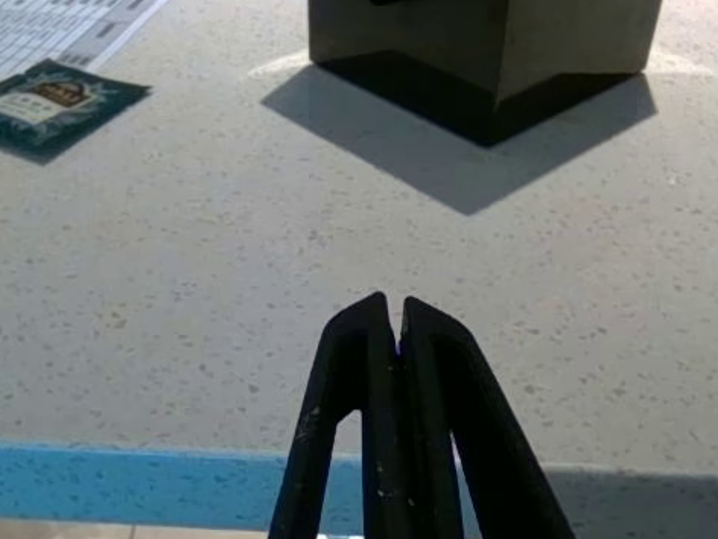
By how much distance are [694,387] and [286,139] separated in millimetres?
232

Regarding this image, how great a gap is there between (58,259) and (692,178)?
11.31 inches

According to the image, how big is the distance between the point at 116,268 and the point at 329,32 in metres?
0.21

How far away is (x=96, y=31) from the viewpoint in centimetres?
59.4

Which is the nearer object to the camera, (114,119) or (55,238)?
(55,238)

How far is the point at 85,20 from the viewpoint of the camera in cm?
60.6

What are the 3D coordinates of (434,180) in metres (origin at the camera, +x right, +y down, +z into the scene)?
(0.033, -0.040, 0.463)

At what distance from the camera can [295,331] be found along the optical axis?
14.51 inches

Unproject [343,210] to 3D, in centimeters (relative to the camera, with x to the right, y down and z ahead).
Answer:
(-0.8, -2.5, 44.0)

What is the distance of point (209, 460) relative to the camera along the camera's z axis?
1.024ft

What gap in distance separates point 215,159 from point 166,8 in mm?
192

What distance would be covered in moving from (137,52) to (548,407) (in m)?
0.34

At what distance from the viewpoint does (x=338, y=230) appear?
0.43 meters

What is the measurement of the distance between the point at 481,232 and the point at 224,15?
0.875 feet

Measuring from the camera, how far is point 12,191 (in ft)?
1.44

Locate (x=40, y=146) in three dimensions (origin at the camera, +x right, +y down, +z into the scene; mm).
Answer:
(-154, -58, 474)

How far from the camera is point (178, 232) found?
0.42m

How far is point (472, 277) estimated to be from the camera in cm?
40.3

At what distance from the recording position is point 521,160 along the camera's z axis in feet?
1.58
